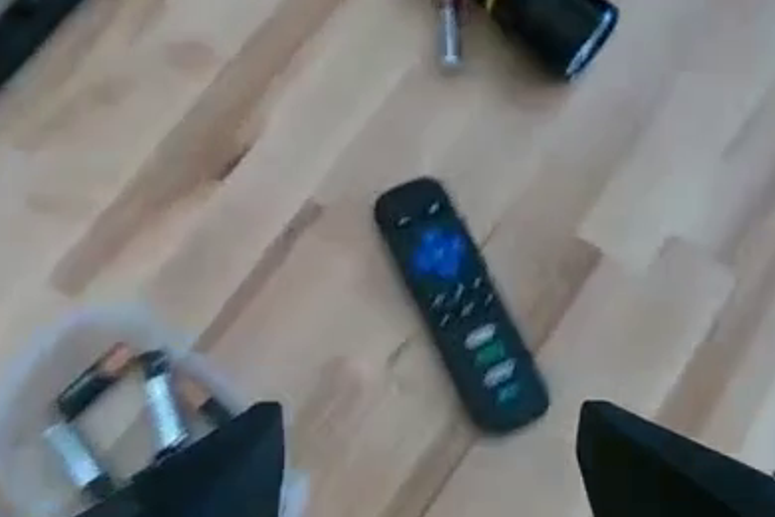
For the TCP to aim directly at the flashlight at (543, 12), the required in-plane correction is 7.7 centimetres to the right and 9.4 centimetres up.
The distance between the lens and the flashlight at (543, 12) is 34.1 centimetres.
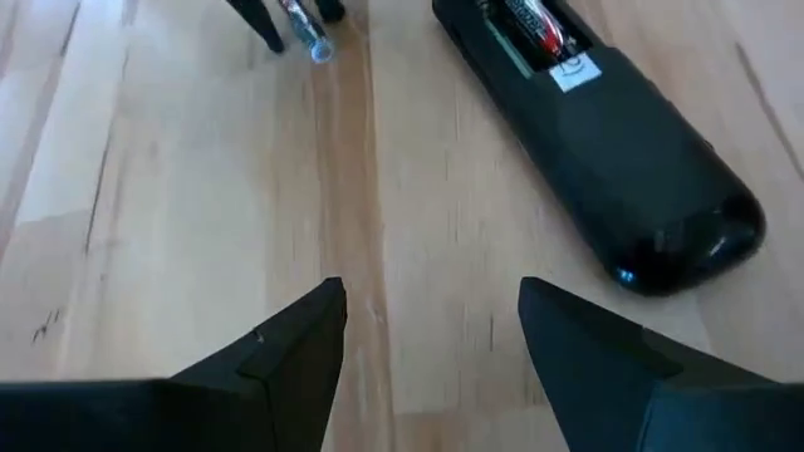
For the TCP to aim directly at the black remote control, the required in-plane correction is 4.7 centimetres to the right and 3.9 centimetres up.
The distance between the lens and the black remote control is 11.5 centimetres.
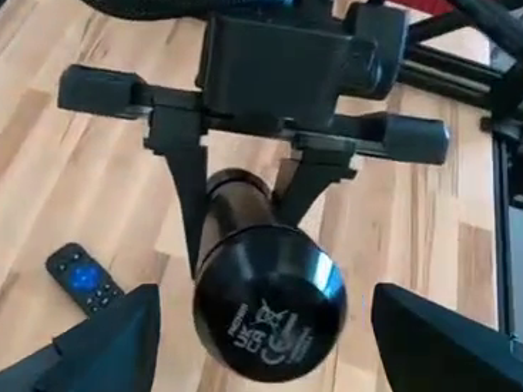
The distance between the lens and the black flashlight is 12.2 centimetres.
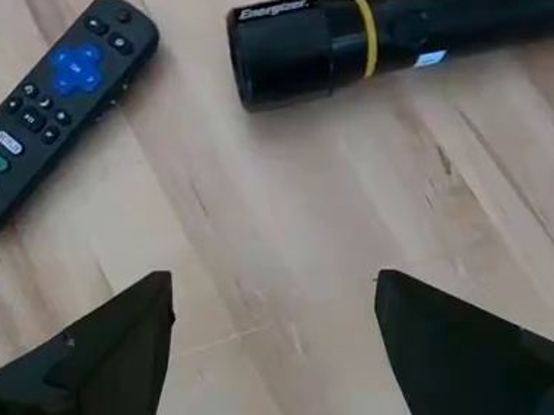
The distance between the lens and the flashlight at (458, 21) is 21.1 centimetres.
